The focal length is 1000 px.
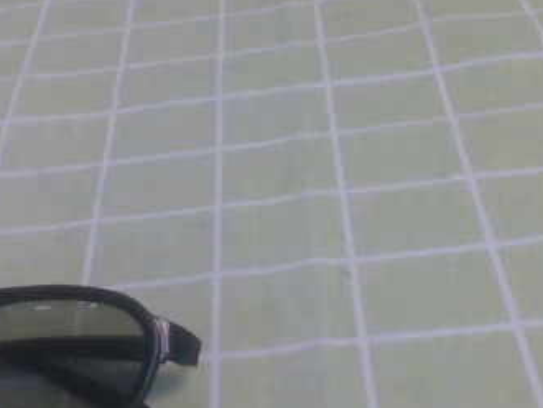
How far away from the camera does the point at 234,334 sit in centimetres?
34.4

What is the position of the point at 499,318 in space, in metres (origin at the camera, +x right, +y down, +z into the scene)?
(0.076, 0.038, 0.333)

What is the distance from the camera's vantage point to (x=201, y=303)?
360mm

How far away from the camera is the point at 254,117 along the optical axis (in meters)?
0.453

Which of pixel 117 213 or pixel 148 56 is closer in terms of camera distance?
pixel 117 213

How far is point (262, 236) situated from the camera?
38.6 cm

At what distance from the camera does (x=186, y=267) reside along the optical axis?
37.7cm

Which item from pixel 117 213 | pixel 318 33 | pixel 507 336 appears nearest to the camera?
pixel 507 336

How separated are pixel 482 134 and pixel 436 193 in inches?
1.70

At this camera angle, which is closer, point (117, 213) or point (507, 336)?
point (507, 336)

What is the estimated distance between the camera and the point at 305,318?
1.136ft

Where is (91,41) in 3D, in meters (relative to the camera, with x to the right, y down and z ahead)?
(-0.095, -0.085, 0.536)

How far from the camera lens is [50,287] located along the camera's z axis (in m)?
0.343

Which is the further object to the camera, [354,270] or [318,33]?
[318,33]

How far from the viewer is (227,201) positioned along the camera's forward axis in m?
0.406

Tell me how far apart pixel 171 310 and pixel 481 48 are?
0.685 ft

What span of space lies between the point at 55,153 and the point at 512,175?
202 mm

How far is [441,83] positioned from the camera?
0.455 m

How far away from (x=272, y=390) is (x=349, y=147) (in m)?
0.138

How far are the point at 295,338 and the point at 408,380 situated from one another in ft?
0.143

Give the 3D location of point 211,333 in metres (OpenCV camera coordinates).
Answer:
(-0.021, 0.045, 0.347)

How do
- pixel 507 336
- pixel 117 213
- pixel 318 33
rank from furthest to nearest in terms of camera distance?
pixel 318 33, pixel 117 213, pixel 507 336

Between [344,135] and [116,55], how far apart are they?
150 millimetres
